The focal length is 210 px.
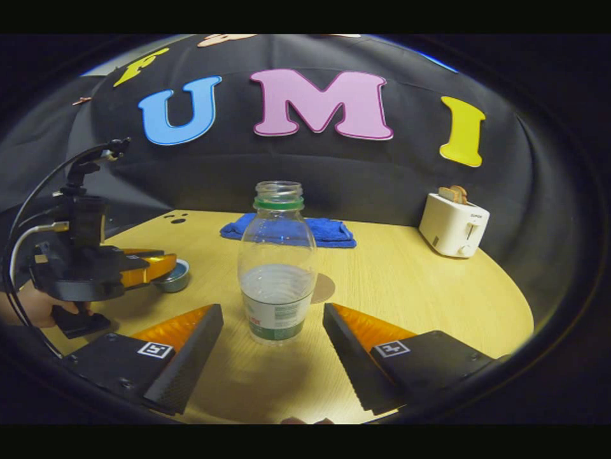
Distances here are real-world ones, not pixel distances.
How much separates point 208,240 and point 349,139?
52.2 centimetres

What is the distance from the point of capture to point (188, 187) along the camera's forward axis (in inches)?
26.50

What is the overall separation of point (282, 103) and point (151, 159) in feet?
1.873

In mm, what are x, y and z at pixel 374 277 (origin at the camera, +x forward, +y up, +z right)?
(377, -105, 139)

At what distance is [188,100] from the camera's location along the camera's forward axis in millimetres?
462

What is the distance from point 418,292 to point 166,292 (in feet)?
1.522

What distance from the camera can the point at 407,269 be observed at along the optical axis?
0.407 metres

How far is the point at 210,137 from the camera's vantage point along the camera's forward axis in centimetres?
55.1

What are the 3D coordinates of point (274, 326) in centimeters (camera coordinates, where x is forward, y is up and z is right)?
(17.6, -10.6, -2.7)

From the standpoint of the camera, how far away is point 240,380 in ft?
0.504

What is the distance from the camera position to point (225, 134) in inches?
21.54

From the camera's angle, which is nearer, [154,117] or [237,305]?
[237,305]

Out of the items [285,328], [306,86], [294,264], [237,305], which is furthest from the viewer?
[306,86]

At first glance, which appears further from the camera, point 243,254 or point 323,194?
point 323,194

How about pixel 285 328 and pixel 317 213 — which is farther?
pixel 317 213

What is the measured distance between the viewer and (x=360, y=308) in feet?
0.948

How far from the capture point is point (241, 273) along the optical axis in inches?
6.27

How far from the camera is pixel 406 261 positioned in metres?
0.443

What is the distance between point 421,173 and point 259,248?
62.5cm

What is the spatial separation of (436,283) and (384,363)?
14.73 inches

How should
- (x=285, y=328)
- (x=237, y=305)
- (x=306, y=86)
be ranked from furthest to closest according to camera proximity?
1. (x=306, y=86)
2. (x=237, y=305)
3. (x=285, y=328)

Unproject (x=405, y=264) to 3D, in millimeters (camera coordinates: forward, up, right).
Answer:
(425, -89, 233)

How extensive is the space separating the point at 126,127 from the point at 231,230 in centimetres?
73.6
